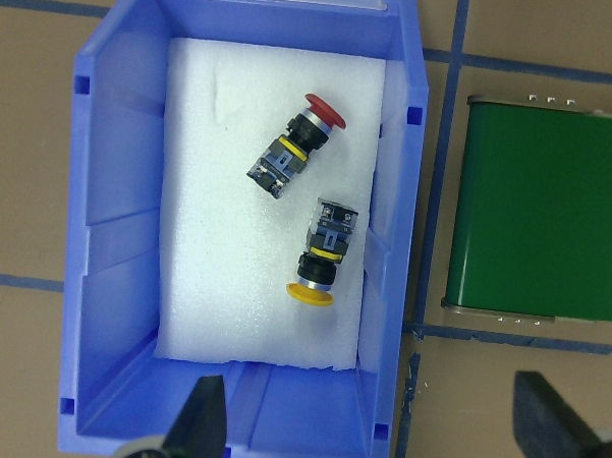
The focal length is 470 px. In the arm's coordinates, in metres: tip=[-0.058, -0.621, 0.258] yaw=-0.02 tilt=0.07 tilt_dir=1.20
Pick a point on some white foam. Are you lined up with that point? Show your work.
White foam: at (231, 239)
Where the gripper would land: (339, 273)
Offset right in the picture: about -0.088 m
Offset up in the picture: about 0.030 m
Picture right, in the arm's axes = (cos(yaw), sin(yaw)) = (cos(-0.02), sin(-0.02)) = (1.000, -0.020)
Picture up, in the arm's axes = (-sin(yaw), cos(yaw)) = (0.020, 1.000)
Move = offset right * picture right + offset up * picture up = -0.088 * (1.000, -0.020) + 0.030 * (0.020, 1.000) = (-0.087, 0.032) m
Goal = tip + move = (-0.058, -0.621) + (-0.087, 0.032) = (-0.145, -0.589) m
Length of the move = sqrt((-0.087)^2 + 0.032^2) = 0.093 m
Lined up (within 0.02 m)? 0.093 >= 0.02, so no
